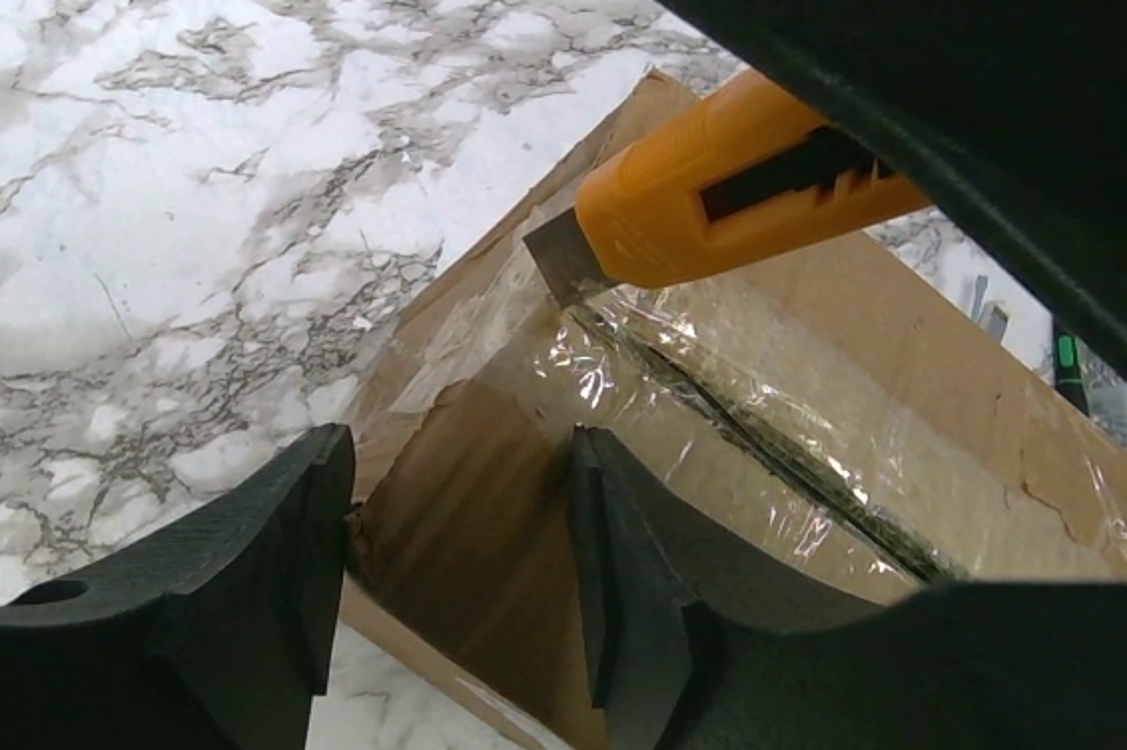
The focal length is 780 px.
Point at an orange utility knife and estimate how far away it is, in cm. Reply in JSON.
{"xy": [749, 178], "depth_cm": 9.8}
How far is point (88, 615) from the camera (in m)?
0.061
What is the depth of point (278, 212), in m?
0.351
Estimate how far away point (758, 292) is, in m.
0.173
